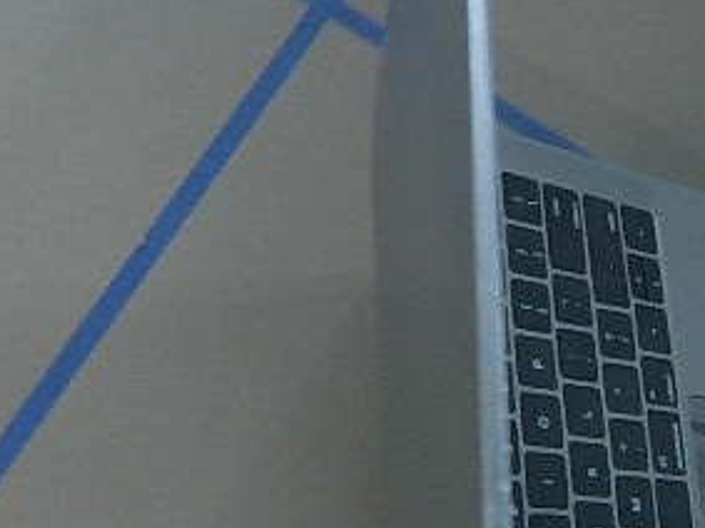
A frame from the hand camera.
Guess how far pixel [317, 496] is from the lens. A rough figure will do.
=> 18 in
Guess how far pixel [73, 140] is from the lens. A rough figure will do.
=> 19 in
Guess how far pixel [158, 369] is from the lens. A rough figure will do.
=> 18 in
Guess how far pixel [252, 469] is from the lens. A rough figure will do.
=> 18 in
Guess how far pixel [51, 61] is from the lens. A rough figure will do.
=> 19 in
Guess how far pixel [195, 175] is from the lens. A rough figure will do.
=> 19 in
